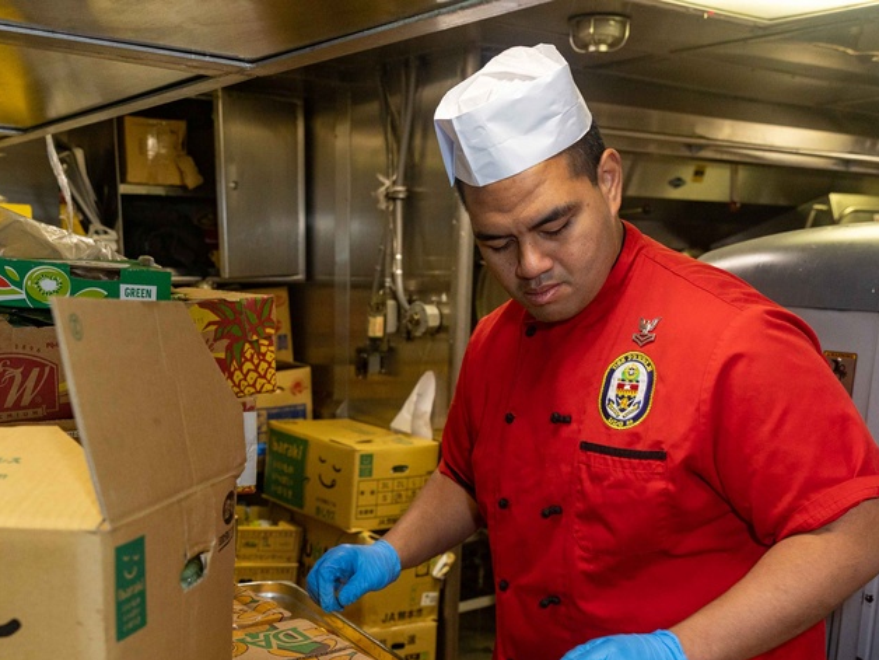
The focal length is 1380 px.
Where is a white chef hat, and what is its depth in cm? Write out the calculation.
Pixel: (510, 115)
Opposite edges: (444, 157), (573, 79)
Apparent span = √((573 − 444)² + (157 − 79)²) = 151 px
Physical span ≈ 17.2 cm
Depth = focal length × physical span / apparent span = 1380 × 17.2 / 151 = 157.2 cm
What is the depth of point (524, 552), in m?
1.773
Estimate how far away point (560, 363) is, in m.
1.743
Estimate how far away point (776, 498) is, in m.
1.530
